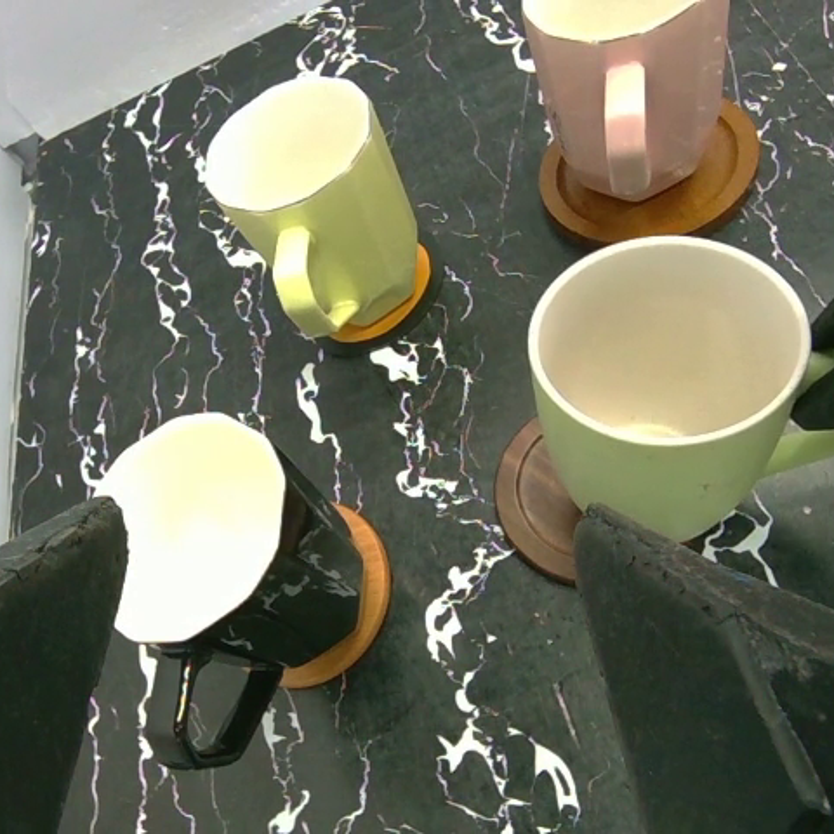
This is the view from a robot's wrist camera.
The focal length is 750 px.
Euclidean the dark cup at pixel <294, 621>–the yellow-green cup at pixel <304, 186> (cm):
18.1
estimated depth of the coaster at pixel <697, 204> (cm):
37.2
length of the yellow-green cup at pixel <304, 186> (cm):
12.3
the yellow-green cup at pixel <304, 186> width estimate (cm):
7.4
